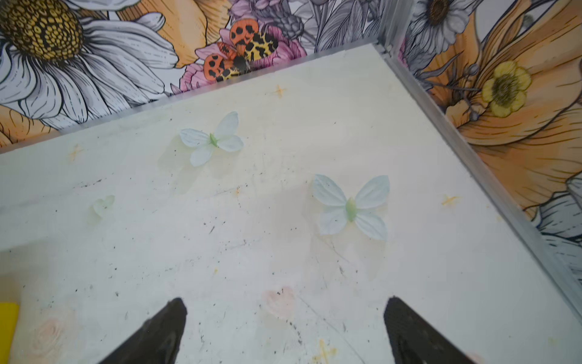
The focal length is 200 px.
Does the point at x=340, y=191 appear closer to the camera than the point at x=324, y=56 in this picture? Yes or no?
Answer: Yes
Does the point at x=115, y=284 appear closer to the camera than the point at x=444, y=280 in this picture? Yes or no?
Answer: No
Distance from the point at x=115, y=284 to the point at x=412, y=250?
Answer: 36.9 centimetres
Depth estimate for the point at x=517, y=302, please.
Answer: 20.9 centimetres
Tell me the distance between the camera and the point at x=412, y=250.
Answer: 23.9 centimetres
